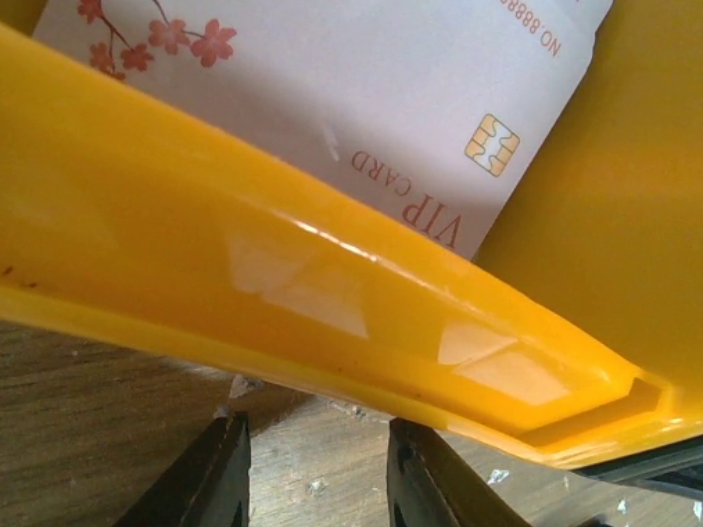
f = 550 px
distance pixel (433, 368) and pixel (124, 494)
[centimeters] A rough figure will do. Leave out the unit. 5
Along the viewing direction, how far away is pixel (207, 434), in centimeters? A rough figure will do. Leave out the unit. 8
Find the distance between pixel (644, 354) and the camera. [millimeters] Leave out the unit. 87
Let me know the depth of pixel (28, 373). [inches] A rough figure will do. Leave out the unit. 3
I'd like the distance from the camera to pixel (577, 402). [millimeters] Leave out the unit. 85
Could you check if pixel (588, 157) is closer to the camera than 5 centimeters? No.
